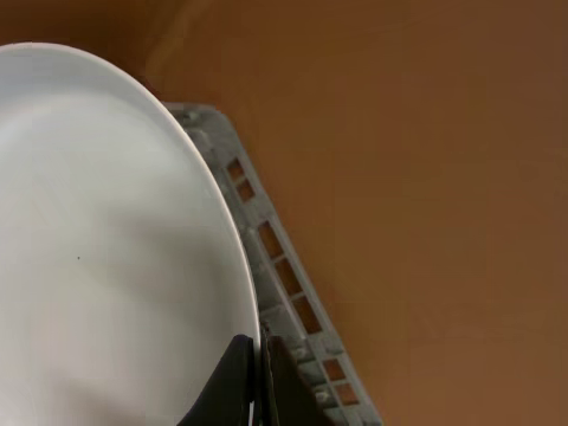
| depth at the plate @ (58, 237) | 0.140 meters |
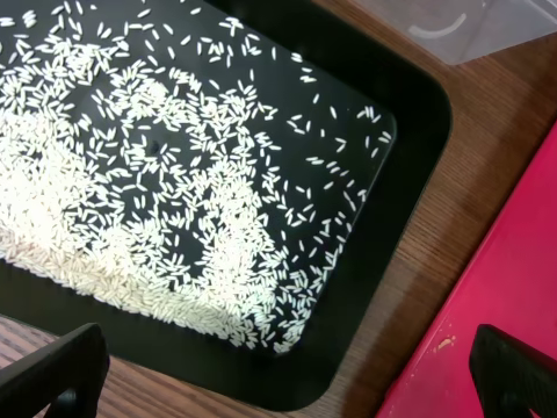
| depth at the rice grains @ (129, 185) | 0.202 meters |
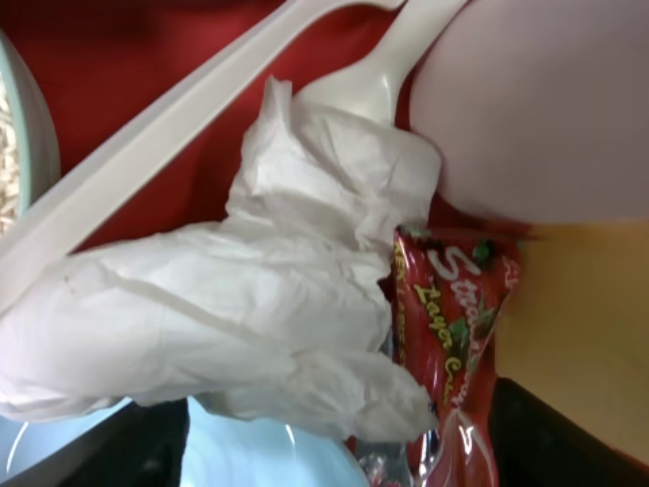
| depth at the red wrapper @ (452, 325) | 0.115 meters |
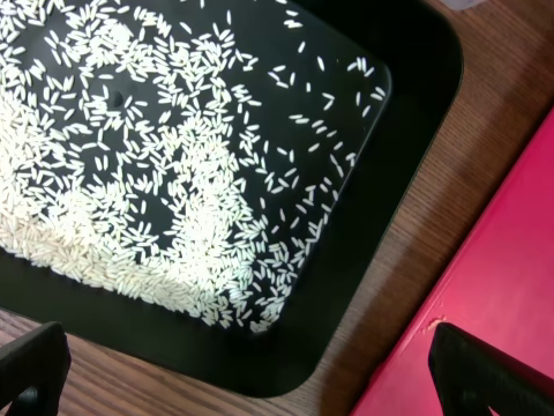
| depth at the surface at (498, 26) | 0.218 meters |
